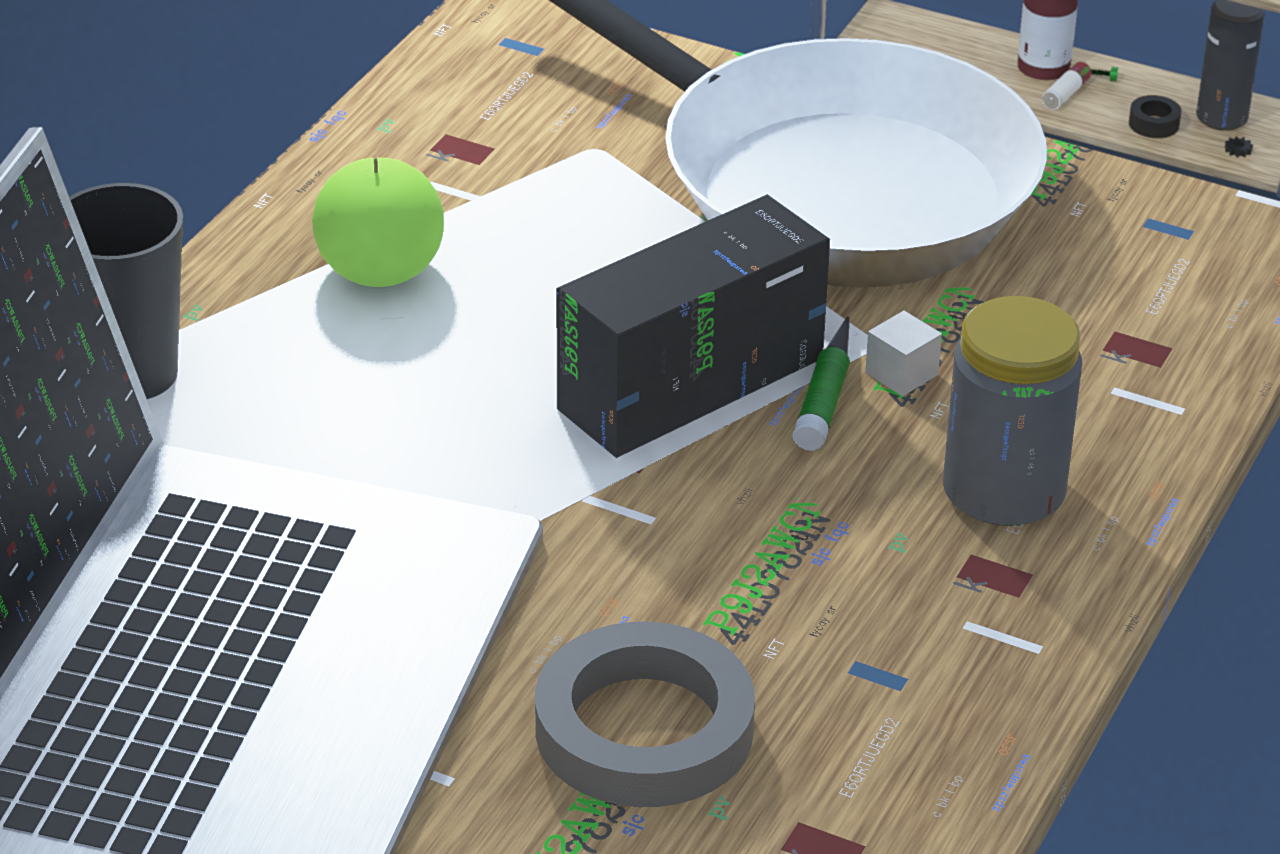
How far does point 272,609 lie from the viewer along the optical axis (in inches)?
68.11

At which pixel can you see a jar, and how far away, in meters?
[1012, 410], 1.752 meters

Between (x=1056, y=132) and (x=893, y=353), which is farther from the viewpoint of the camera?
(x=1056, y=132)

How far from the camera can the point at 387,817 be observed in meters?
1.61

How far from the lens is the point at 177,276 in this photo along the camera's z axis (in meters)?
1.85

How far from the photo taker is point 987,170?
2.08 m

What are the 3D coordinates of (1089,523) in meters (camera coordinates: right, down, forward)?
(0.253, 0.054, 1.813)

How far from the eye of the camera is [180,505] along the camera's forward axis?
1795mm

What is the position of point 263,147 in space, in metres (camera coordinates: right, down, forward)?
(-0.379, -0.281, 3.242)

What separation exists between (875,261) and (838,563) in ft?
0.81

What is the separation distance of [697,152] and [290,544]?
444 mm

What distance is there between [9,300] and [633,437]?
37.2cm

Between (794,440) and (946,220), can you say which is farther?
(946,220)

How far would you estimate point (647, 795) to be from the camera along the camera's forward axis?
64.18 inches

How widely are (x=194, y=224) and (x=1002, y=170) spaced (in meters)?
1.26

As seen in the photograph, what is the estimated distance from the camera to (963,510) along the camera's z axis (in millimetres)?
1810

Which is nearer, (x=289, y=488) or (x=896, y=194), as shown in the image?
(x=289, y=488)

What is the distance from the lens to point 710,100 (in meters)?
2.09

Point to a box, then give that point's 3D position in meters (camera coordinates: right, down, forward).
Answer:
[690, 324], at (0.029, -0.058, 1.832)
